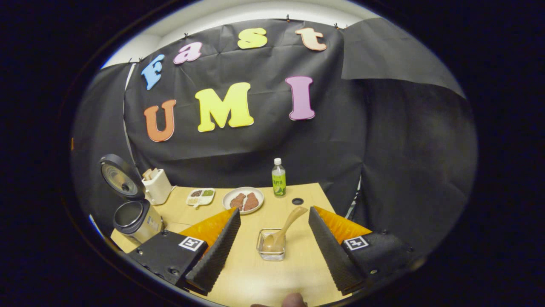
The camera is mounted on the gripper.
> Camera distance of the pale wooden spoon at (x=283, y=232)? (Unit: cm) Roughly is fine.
about 31 centimetres
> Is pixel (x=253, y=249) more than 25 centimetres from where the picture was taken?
yes
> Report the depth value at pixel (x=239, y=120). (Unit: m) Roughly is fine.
about 0.77 metres
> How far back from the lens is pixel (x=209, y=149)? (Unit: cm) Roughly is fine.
about 79 centimetres
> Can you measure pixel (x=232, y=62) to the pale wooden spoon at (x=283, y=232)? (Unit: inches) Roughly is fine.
about 40 inches
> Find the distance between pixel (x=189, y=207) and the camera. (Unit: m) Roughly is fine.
about 0.56 metres
